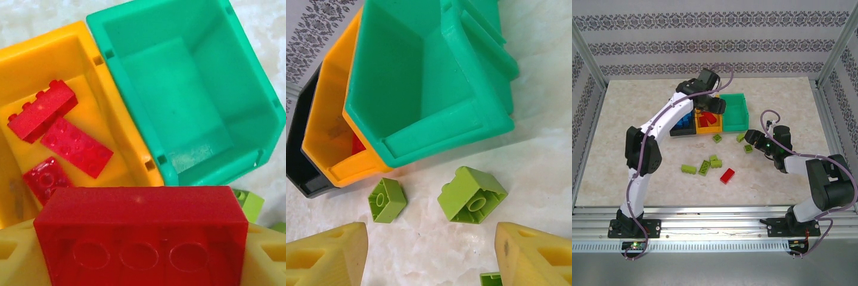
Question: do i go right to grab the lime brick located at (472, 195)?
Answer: yes

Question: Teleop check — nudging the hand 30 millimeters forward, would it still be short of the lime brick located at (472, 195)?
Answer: yes

